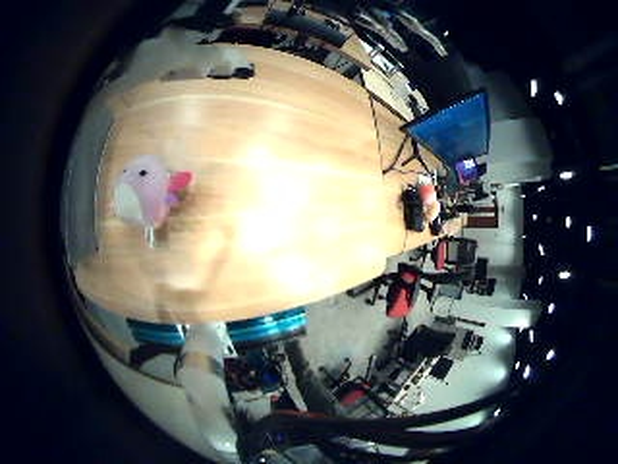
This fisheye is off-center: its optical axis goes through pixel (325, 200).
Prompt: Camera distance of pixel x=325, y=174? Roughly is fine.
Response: 35 cm

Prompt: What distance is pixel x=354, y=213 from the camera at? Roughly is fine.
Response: 39 cm

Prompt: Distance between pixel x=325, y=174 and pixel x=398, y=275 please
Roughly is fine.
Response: 107 cm

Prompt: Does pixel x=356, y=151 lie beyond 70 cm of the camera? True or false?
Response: False

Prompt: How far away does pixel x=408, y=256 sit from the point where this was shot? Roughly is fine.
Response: 185 cm

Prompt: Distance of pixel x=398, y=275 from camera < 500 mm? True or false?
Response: False

